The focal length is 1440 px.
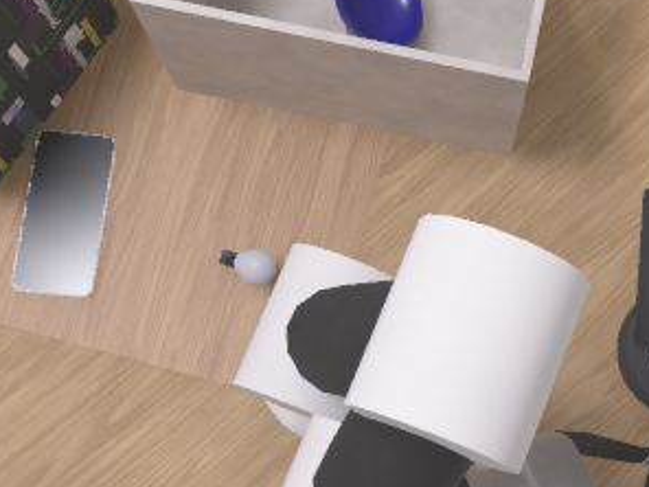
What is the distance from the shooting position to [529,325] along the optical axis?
2.407 feet

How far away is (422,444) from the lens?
780mm

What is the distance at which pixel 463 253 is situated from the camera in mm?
739

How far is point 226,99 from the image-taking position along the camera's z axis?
1.284 metres

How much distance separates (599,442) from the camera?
107.1 cm

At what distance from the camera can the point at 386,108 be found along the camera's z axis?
119.7cm

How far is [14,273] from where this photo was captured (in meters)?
1.258

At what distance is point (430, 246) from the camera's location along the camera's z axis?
75.4cm

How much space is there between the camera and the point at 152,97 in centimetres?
128.9
